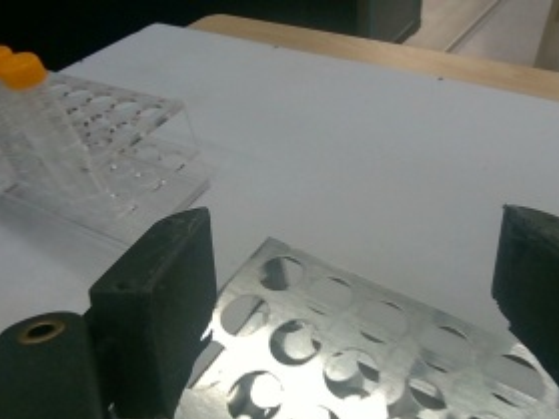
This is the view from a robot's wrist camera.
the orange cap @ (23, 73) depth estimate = 22 centimeters
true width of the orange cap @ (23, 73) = 2 centimeters
